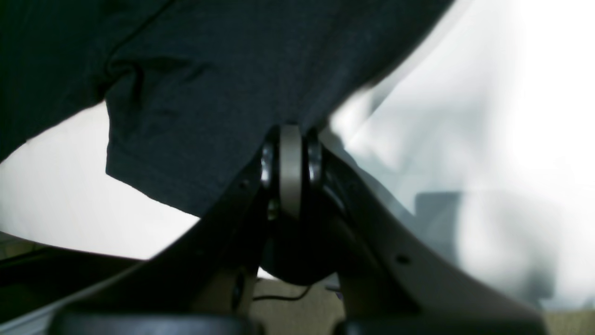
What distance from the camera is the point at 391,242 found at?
62 mm

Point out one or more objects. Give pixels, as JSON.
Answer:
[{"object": "cloth", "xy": [200, 70]}]

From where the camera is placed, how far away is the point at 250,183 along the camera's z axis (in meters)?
0.086

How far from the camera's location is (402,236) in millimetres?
64

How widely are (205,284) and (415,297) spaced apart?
0.131 ft

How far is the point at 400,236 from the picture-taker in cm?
6.4

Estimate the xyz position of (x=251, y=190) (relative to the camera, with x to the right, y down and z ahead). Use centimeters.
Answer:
(-1.5, 0.7, 8.2)

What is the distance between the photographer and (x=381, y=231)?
0.065 metres

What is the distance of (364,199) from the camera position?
77mm

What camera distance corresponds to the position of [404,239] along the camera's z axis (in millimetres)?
63

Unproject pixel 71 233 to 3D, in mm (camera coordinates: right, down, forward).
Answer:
(-201, 58, 223)

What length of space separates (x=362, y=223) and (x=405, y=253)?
0.013 m

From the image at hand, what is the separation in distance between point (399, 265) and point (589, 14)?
11.0cm

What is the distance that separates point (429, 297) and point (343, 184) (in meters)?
0.043

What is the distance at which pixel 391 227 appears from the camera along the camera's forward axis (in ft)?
0.219
